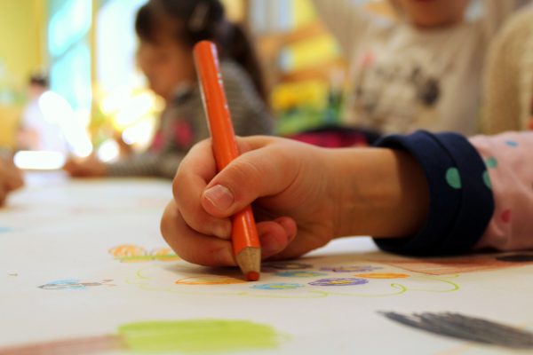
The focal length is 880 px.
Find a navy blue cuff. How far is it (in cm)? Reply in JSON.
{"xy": [446, 194], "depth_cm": 40.6}
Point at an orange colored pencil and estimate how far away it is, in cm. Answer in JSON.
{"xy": [227, 154], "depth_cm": 38.2}
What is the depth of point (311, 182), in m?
0.397
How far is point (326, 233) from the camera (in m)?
0.420
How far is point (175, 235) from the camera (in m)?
0.380
